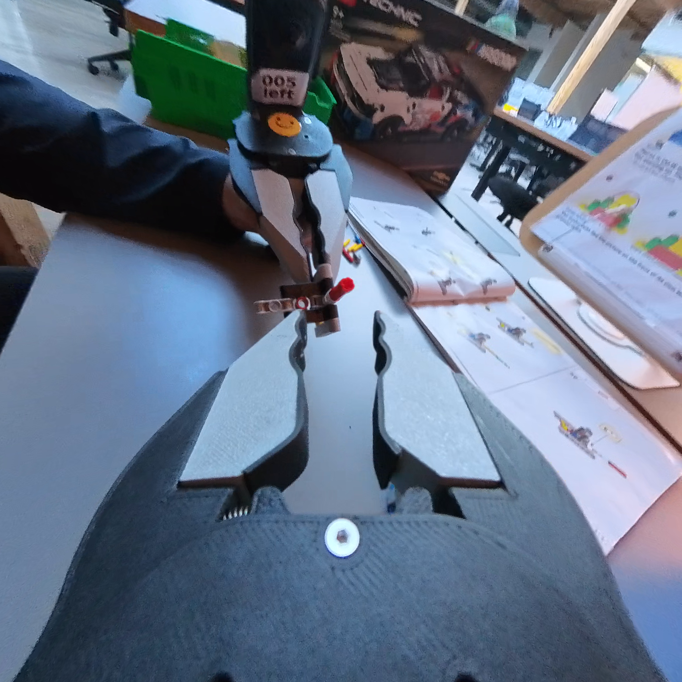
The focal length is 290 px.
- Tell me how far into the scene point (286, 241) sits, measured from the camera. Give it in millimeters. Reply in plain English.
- The distance between the lens and point (286, 241) is 191 mm.
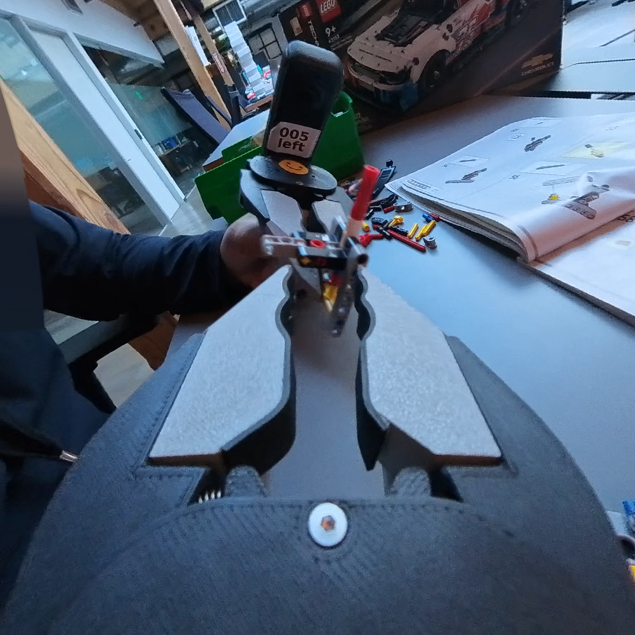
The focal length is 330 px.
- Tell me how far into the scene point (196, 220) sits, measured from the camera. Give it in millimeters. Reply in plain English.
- The distance between the lens and point (196, 220) is 3853 mm.
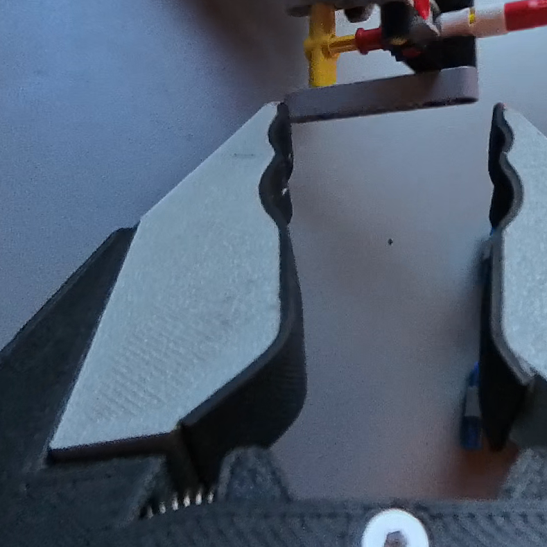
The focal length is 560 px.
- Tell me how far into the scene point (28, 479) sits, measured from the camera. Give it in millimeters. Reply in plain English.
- The distance between the lens and point (28, 479) is 70 mm.
